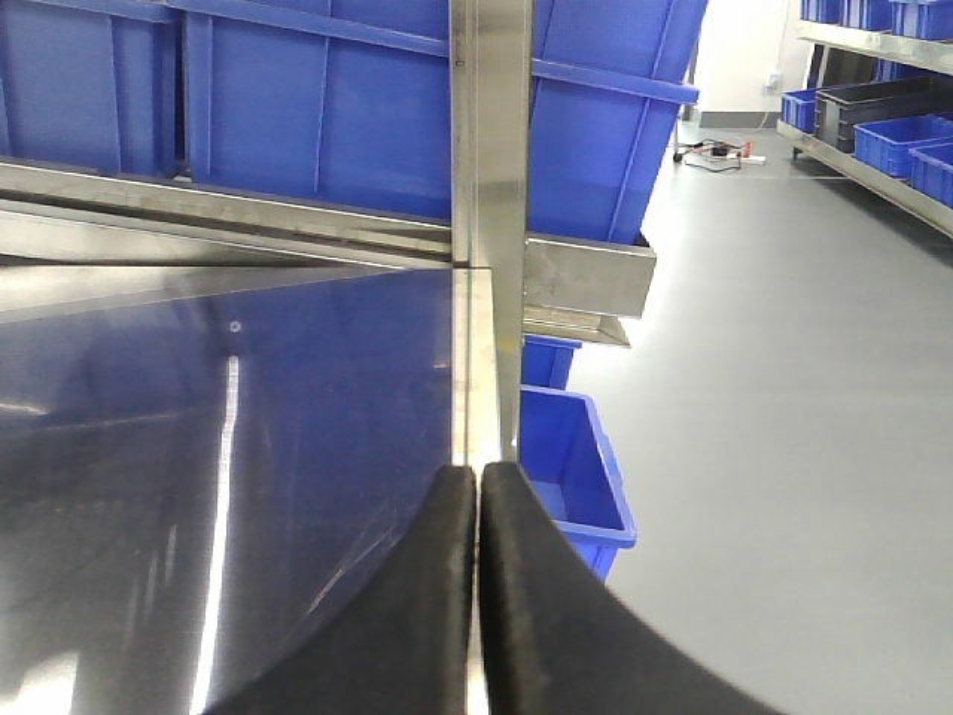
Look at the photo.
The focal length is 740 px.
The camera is 8.6 in above the table.
